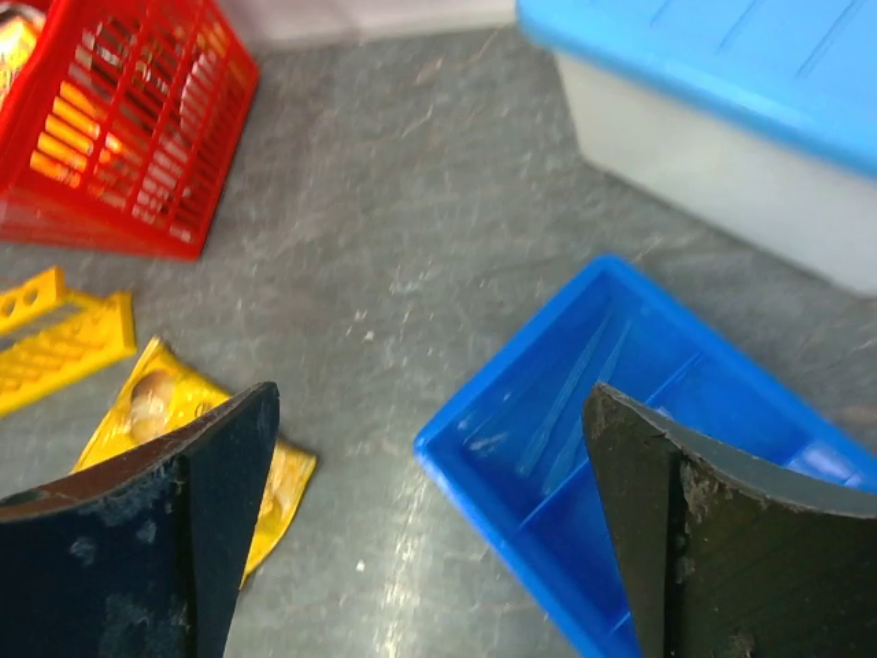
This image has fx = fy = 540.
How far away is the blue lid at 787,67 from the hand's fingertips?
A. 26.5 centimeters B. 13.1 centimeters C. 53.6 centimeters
A
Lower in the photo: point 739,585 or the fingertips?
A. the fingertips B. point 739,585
B
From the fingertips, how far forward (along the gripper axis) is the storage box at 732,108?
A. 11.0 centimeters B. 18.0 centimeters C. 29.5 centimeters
B
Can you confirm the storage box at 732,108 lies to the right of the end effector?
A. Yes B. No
A
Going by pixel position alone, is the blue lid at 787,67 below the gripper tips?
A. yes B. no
B
